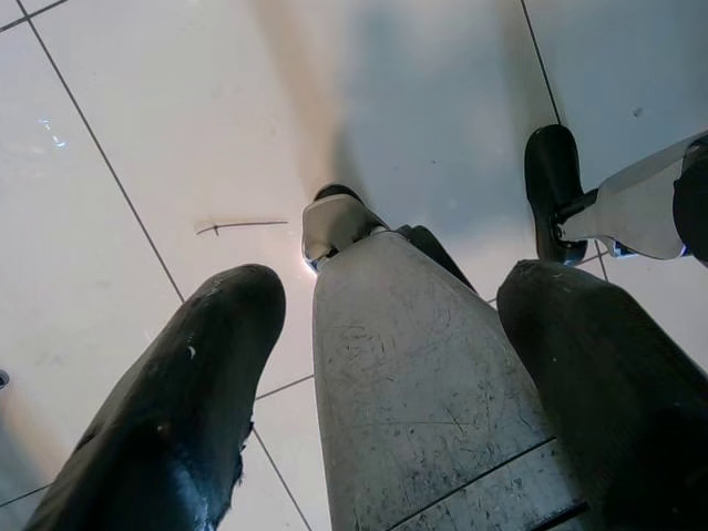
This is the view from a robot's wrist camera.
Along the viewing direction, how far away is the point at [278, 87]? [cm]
58.4 cm, roughly.

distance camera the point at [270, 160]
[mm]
Approximately 597 mm.

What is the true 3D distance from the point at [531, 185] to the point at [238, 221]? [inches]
Roughly 16.5 in in a straight line.

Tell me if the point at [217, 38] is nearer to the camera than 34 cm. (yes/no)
no

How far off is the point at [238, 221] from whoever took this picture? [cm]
Maybe 61.2 cm.

